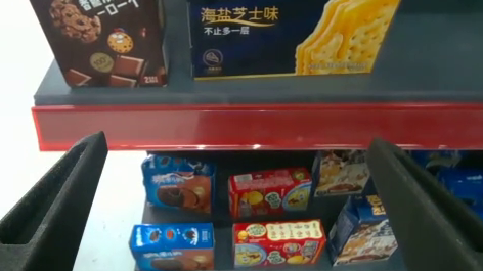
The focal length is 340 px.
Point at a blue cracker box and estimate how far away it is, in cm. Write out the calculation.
Position in the image: (172, 247)
Edges: (130, 248), (213, 247)
Size in pixels = sqrt((213 - 130)**2 + (248 - 247)**2) = 83 px
True size ~ 13.1 cm
Depth = focal length * true size / size in pixels = 340 * 13.1 / 83 = 53.7 cm
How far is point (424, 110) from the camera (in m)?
0.277
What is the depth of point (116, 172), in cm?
134.5
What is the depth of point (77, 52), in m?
0.258
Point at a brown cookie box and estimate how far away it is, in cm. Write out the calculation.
Position in the image: (99, 12)
Edges: (45, 32), (163, 32)
Size in pixels = 163 - 45 = 118 px
True size ~ 8.6 cm
Depth = focal length * true size / size in pixels = 340 * 8.6 / 118 = 24.8 cm
